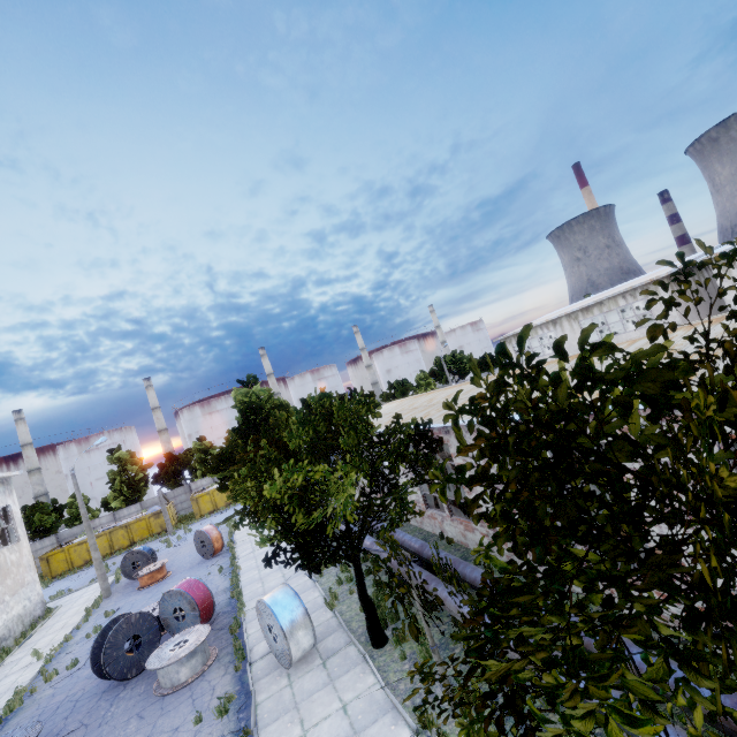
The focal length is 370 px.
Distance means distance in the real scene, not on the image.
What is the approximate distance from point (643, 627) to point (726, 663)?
1.33 metres

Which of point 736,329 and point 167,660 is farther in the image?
point 167,660

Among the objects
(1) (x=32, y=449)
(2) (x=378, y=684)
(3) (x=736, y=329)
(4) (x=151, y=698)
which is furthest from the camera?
(1) (x=32, y=449)

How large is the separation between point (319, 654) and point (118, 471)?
4712cm

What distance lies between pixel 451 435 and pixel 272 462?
6.38 m

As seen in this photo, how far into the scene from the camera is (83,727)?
1170 cm

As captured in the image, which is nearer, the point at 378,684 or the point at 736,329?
the point at 736,329

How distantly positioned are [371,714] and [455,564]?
13.8ft

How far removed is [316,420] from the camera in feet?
35.9

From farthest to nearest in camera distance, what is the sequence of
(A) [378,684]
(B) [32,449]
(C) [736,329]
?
(B) [32,449]
(A) [378,684]
(C) [736,329]

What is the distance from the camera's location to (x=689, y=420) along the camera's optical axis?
182cm

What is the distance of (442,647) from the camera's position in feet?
32.0

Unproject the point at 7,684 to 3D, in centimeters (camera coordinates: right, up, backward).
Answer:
(-1633, -1430, -1667)

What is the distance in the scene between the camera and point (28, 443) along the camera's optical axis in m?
66.4

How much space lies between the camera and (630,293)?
2747cm

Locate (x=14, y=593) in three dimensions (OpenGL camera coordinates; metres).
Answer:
(-22.01, -13.99, -22.91)

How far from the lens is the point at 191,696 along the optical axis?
11375mm

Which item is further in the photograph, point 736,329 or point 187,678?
point 187,678

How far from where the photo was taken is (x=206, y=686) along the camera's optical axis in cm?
1156

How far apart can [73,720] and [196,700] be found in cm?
509

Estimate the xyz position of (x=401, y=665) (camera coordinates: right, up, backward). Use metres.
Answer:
(0.86, -7.78, -9.66)

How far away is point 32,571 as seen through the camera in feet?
83.4

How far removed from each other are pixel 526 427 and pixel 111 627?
18.7 metres
